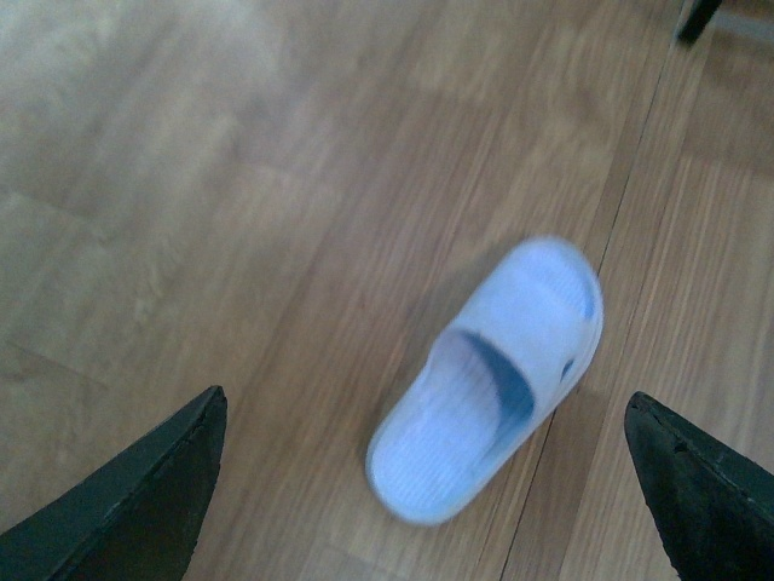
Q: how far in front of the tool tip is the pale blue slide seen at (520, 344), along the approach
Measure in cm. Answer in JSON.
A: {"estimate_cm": 20.9}
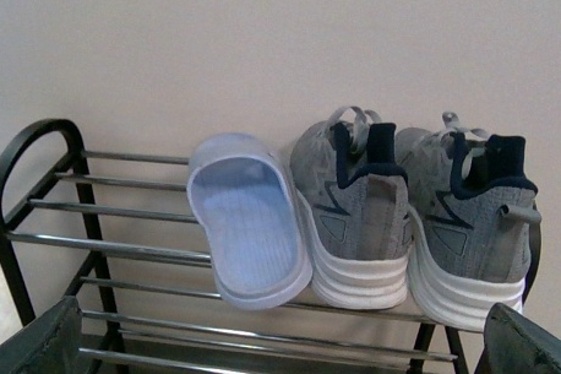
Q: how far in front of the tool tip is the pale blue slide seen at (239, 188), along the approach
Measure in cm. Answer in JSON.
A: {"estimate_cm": 36.6}
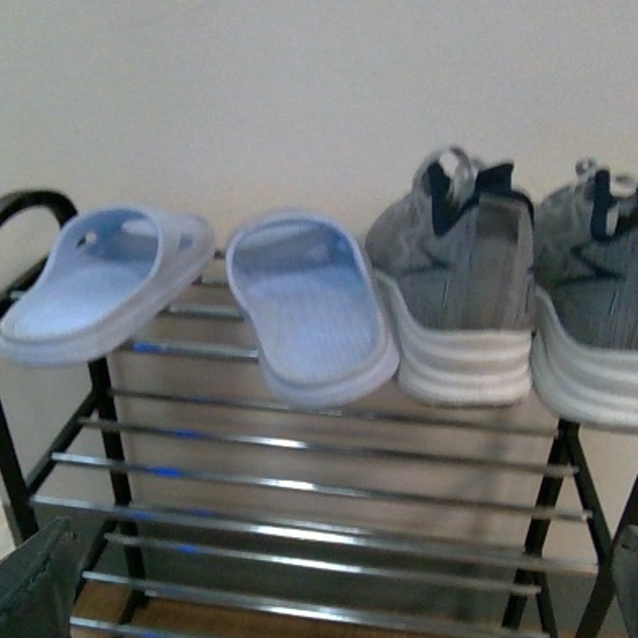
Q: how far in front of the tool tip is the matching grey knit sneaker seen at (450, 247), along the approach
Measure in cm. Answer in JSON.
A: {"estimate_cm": 27.0}
